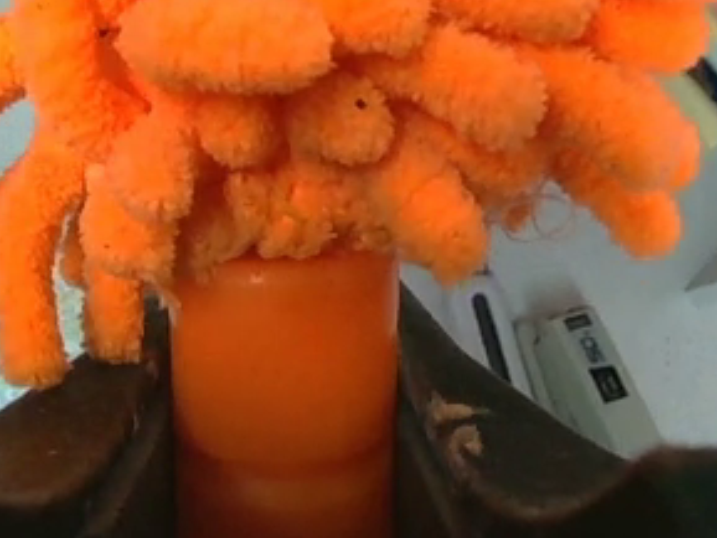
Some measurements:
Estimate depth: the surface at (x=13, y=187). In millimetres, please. ~90 mm
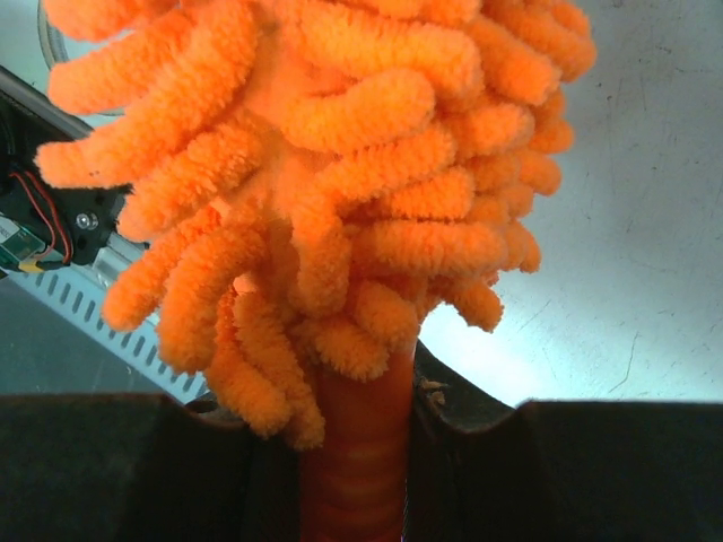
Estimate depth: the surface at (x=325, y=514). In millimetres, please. ~89 mm
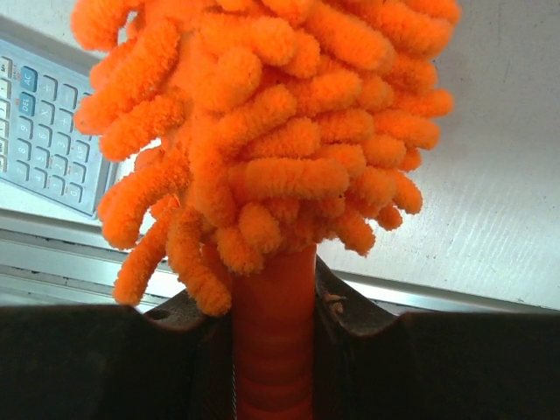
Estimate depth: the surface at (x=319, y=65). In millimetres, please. ~73 mm
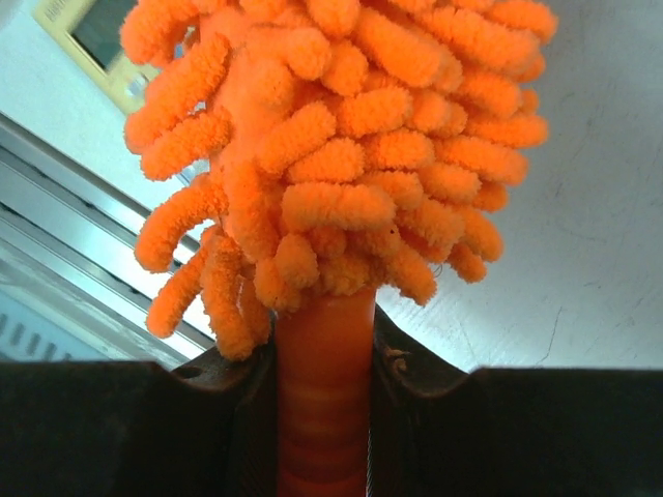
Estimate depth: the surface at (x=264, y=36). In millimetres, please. ~71 mm
